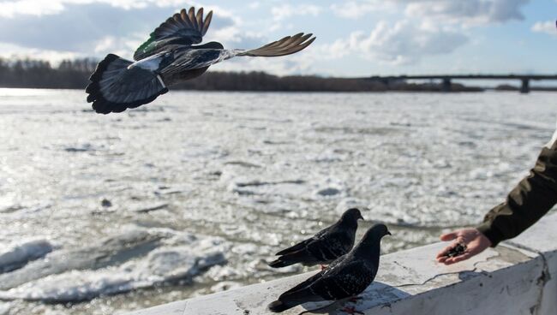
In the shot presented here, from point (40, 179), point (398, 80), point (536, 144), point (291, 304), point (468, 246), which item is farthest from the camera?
point (398, 80)

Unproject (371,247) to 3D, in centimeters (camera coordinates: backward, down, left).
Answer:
(-208, 41, -43)

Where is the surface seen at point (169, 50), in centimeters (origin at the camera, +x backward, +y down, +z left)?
(-110, -26, 26)

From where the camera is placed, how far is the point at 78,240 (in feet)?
14.4

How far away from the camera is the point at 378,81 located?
171 ft

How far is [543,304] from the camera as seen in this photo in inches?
101

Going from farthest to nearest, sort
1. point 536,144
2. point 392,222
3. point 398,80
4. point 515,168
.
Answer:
1. point 398,80
2. point 536,144
3. point 515,168
4. point 392,222

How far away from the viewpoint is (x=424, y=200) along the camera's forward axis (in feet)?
19.4

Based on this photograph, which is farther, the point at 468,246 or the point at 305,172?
the point at 305,172

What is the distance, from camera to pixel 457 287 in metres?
2.22

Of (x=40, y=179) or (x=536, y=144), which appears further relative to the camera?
(x=536, y=144)

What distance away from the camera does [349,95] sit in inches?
1449

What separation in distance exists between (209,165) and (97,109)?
7.13 m

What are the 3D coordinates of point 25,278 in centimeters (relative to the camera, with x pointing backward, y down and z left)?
(-359, 96, 200)

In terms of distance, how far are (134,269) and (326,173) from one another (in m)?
4.17

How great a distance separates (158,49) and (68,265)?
325 centimetres

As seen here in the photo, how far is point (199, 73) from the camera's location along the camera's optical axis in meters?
1.03

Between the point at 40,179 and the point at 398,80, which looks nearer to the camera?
the point at 40,179

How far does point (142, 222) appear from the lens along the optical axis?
5.00 meters

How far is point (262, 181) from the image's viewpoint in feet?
22.5

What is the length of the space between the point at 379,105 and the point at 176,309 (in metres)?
23.4

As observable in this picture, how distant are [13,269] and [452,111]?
2043 centimetres

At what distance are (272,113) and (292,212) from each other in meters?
12.9
